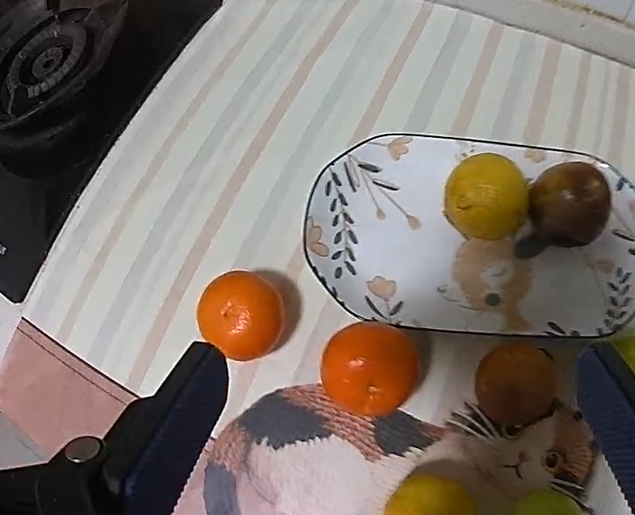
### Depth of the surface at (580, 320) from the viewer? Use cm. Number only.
32.5

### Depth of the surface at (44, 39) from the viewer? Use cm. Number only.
51.0

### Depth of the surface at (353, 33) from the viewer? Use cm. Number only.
47.6

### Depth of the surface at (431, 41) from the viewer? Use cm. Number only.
46.1

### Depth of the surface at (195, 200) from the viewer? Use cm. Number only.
42.4

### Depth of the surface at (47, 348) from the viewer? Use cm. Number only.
39.1

